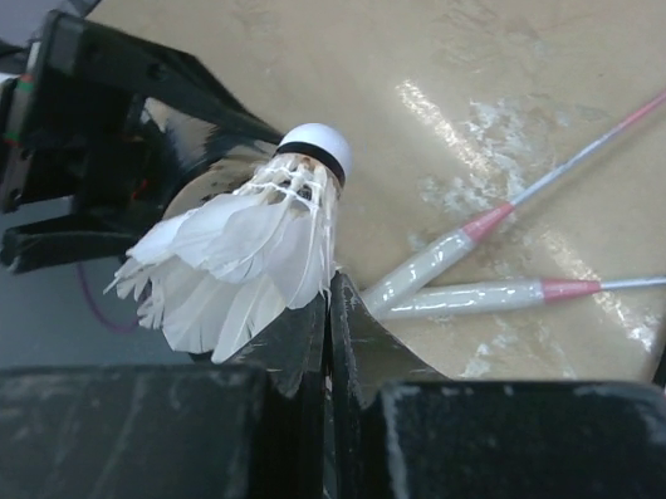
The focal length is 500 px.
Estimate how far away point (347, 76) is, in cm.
52.1
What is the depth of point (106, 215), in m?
0.27
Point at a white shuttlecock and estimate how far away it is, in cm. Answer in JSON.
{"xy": [225, 264], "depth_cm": 12.8}
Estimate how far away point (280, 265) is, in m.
0.13
